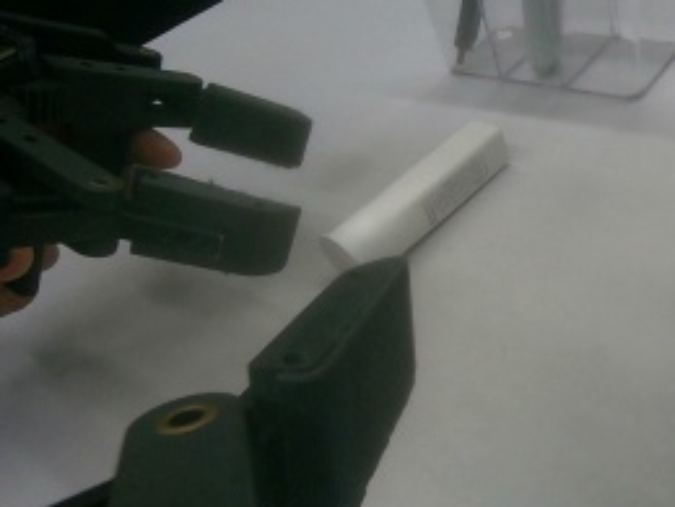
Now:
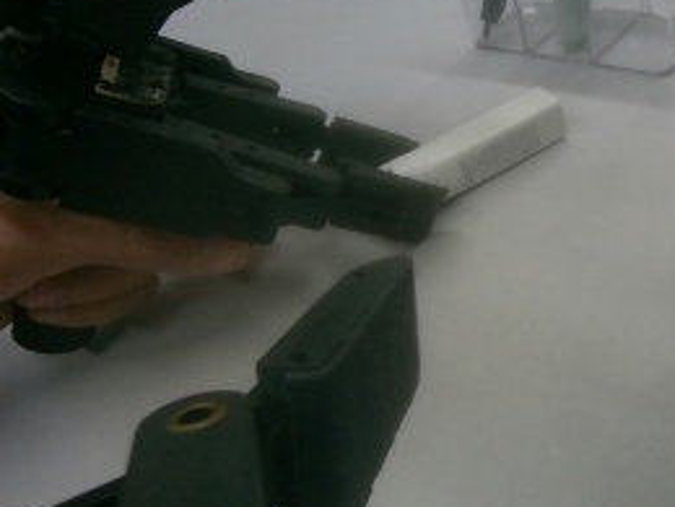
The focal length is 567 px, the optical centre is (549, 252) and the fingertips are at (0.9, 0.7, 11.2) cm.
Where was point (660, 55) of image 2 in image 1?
[630, 79]
